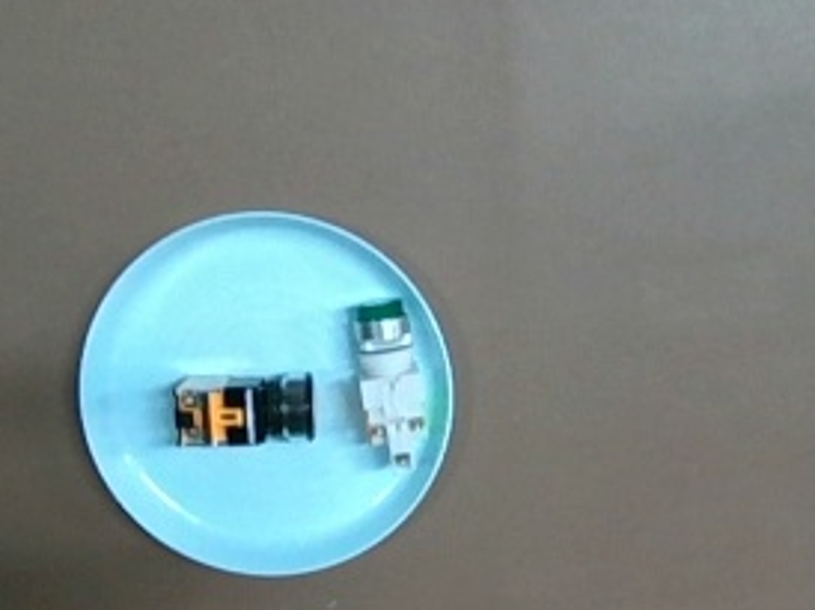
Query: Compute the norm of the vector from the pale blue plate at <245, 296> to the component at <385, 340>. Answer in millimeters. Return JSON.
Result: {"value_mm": 75}
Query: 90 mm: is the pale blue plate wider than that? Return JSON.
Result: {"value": true}
